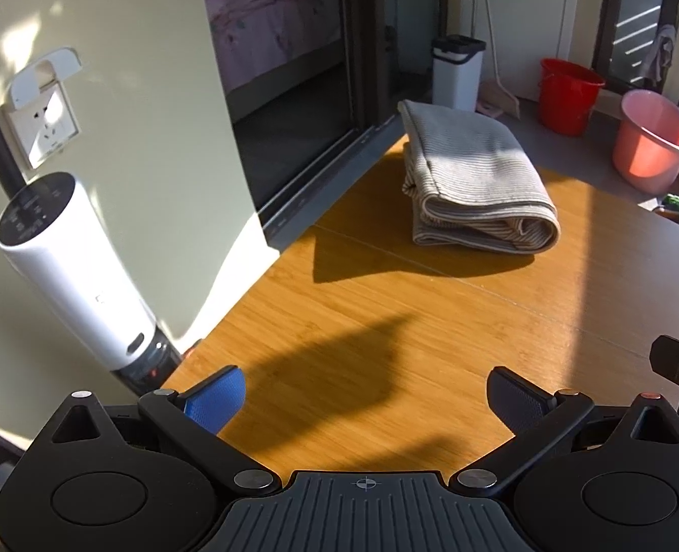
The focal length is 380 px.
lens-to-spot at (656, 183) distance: 115 cm
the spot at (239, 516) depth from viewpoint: 5 cm
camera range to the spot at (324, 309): 35 cm
